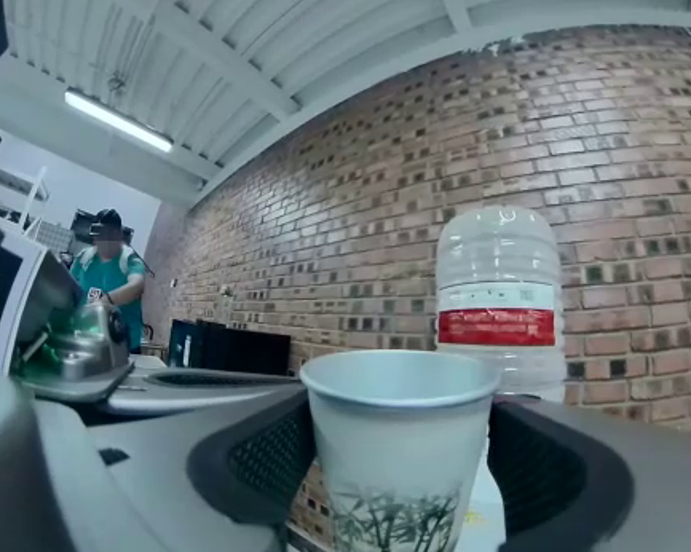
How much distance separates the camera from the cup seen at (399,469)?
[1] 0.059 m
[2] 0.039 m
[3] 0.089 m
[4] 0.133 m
1
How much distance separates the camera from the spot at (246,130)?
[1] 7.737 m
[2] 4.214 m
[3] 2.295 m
3
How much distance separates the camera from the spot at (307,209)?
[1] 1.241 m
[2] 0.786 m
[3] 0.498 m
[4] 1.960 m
1
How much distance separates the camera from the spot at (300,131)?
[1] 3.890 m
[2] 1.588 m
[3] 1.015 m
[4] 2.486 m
2
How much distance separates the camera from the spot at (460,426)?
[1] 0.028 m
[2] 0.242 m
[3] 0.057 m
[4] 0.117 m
3
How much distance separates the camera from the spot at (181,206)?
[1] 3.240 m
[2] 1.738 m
1
